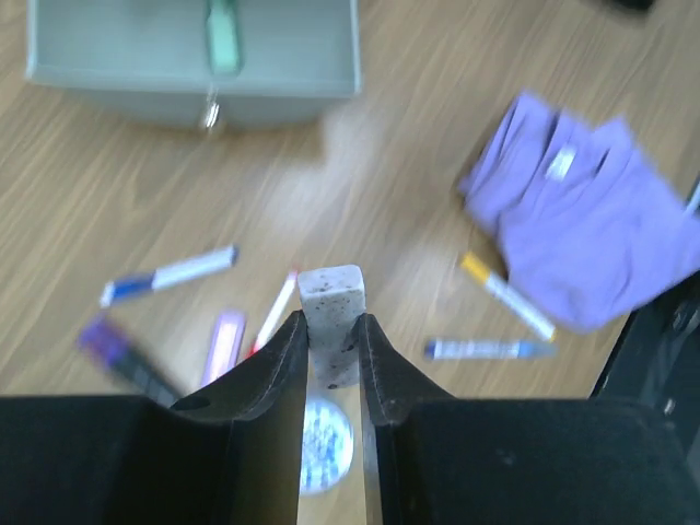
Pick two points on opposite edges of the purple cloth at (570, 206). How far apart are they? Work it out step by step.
Actual span ≈ 23.8 cm
Edge pixels: (502, 120), (645, 301)
Apparent span = sqrt((645 - 502)^2 + (301 - 120)^2) = 231 px
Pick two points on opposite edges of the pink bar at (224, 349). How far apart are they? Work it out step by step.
Actual span ≈ 2.4 cm
Edge pixels: (210, 346), (237, 353)
Apparent span = sqrt((237 - 210)^2 + (353 - 346)^2) = 28 px
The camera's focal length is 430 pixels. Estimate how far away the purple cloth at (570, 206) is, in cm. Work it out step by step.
Depth = focal length * actual span / apparent span = 430 * 23.8 / 231 = 44.3 cm
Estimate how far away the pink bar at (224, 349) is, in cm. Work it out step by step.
Depth = focal length * actual span / apparent span = 430 * 2.4 / 28 = 36.9 cm
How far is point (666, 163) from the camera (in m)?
0.474
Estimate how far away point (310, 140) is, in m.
0.396
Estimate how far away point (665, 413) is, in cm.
44.6
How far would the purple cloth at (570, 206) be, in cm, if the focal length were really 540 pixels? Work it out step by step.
Depth = focal length * actual span / apparent span = 540 * 23.8 / 231 = 55.6 cm
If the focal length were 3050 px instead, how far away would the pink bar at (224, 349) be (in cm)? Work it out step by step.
Depth = focal length * actual span / apparent span = 3050 * 2.4 / 28 = 261.4 cm
